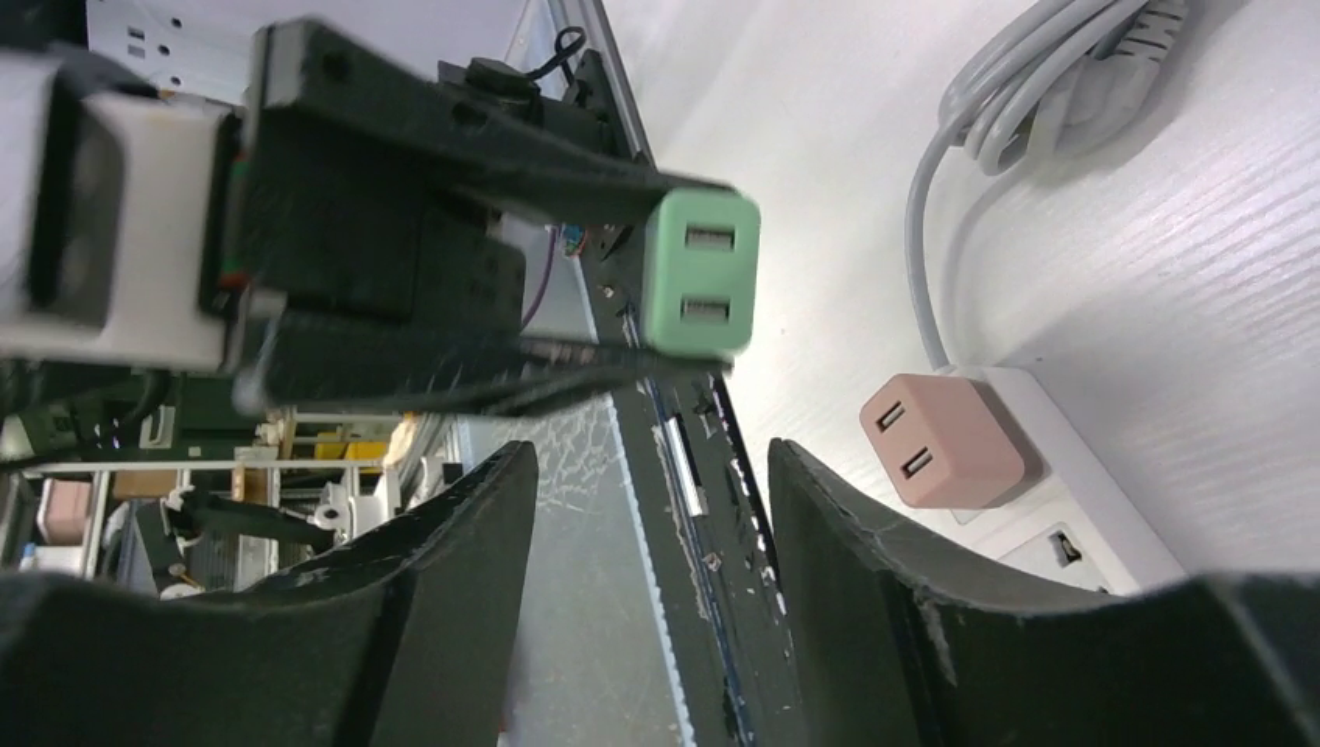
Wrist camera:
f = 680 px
**If you cut the picture in two and binned the half with the white power strip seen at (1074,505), which half, right or left, did you bin?**
right

**If the white power strip were pushed directly away from the centre of the photo, which way would it move in the image, right or left?**
right

